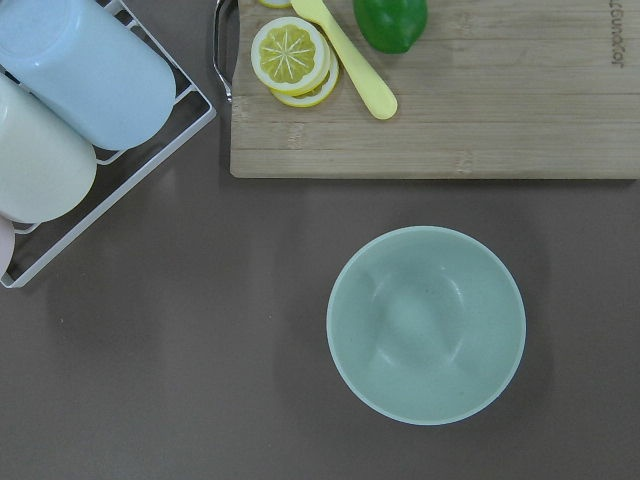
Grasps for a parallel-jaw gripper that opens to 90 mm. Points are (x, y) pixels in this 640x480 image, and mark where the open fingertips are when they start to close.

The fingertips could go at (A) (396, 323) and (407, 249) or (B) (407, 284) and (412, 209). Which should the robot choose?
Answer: B

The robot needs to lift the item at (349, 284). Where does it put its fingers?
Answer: [[439, 286], [475, 232]]

